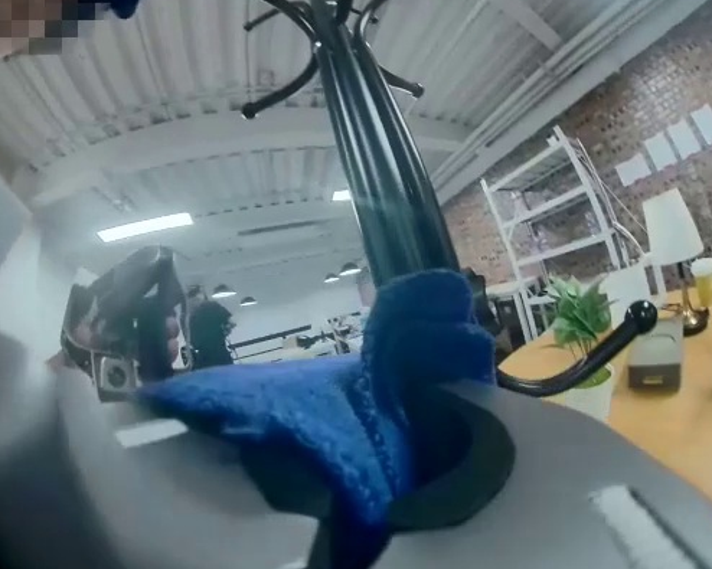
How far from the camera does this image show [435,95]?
1.757 m

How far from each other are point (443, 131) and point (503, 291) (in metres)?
2.113

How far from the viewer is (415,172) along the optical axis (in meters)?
0.118

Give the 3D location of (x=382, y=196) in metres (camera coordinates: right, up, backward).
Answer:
(0.015, 0.051, -0.118)

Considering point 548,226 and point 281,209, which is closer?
point 548,226

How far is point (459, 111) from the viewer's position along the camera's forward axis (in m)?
2.025

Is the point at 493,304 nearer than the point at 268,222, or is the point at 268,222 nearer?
the point at 493,304

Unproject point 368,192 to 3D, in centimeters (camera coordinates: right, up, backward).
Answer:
(0.7, 5.5, -12.2)

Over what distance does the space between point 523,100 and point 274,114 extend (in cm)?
254.4

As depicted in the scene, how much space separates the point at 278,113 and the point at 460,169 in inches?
107.73

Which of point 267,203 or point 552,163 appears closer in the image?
point 552,163

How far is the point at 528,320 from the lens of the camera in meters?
2.063

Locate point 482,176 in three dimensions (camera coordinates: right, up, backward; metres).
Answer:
(1.814, 1.550, -2.579)

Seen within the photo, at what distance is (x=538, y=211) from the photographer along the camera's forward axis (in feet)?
4.942

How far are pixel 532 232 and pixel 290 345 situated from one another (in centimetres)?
340.3

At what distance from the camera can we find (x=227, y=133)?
5.046ft

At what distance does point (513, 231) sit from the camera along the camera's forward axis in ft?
7.751

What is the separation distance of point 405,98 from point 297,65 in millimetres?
1182

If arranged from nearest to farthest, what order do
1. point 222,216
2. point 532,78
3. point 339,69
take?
point 339,69 < point 532,78 < point 222,216

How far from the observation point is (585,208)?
1.424 metres

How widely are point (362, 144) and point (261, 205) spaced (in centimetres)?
387.3

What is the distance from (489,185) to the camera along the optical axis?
251.7 centimetres

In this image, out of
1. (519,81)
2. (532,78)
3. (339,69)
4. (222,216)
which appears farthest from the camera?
(222,216)
